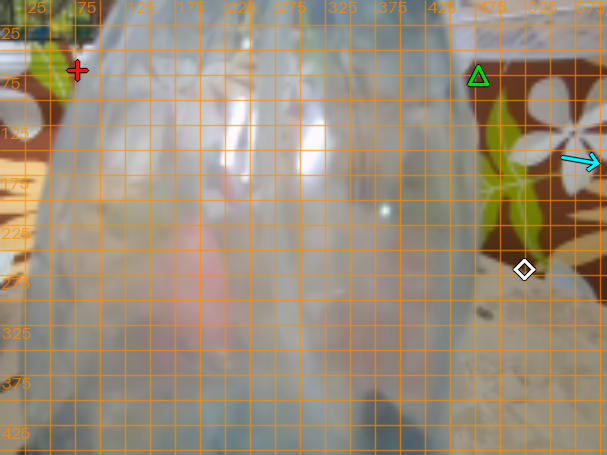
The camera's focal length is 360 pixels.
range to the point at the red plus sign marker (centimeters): 39.7
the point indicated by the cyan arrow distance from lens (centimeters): 55.4
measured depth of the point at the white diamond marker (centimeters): 65.2
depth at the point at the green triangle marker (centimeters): 60.7
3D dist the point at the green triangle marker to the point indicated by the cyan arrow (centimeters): 18.6
